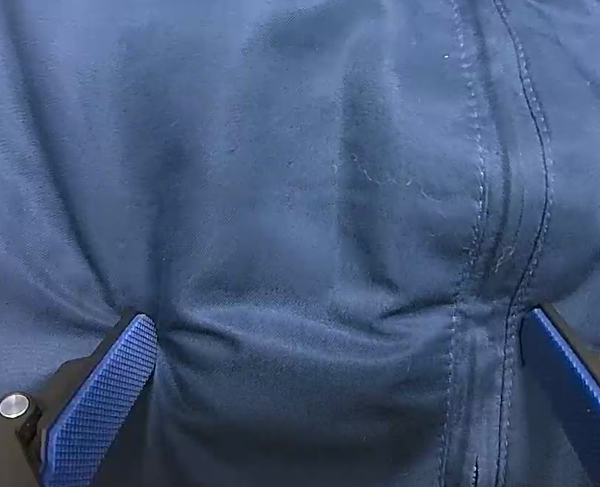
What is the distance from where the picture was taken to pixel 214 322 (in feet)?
0.34

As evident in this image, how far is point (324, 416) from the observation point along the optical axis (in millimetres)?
102

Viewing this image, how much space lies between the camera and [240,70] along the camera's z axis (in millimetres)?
104

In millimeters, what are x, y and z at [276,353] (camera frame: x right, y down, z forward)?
(-6, 26, 102)

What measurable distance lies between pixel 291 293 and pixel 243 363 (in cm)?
2.0

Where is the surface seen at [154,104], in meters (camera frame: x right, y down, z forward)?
(-0.037, -0.034, 0.104)

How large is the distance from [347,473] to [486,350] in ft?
0.15

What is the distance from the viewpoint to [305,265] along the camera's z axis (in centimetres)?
10.3

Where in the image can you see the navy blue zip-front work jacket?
(311, 97)

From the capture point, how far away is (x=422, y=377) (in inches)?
4.05

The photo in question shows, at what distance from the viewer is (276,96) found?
0.344 feet

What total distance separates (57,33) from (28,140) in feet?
0.10

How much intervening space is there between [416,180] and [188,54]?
0.212ft

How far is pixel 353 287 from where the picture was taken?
10.4 cm

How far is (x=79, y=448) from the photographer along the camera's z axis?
2.97 inches
